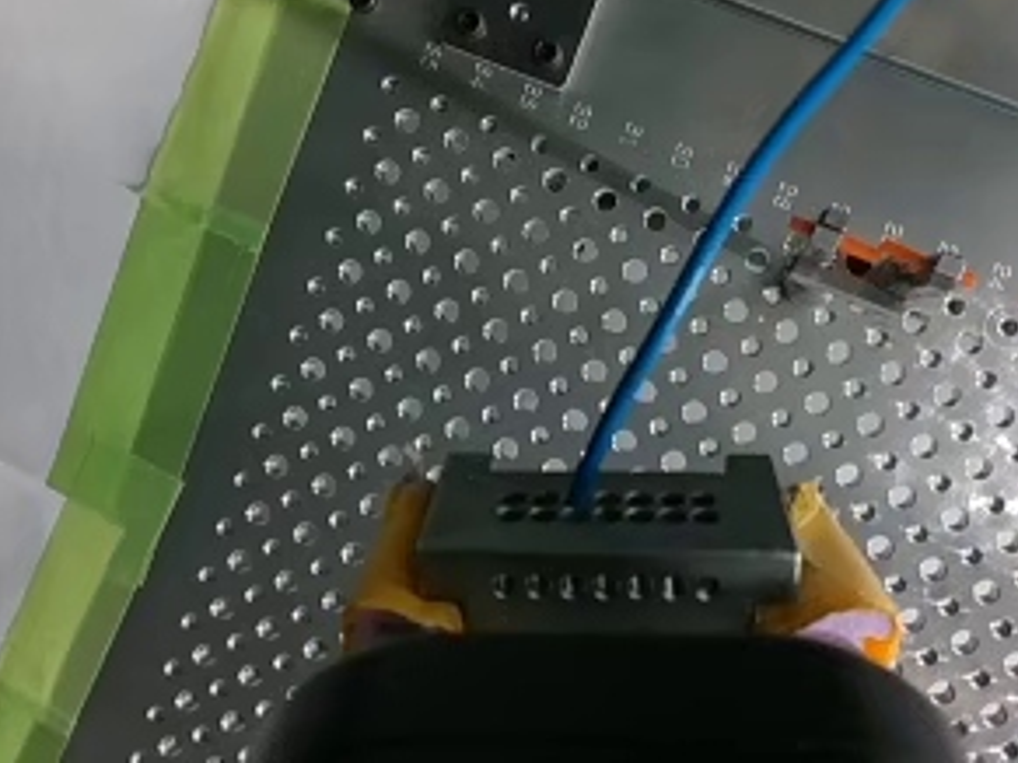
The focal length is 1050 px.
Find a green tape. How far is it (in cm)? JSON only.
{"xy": [239, 124], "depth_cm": 39.8}
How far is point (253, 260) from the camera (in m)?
0.400
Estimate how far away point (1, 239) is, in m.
0.411
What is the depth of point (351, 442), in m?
0.402
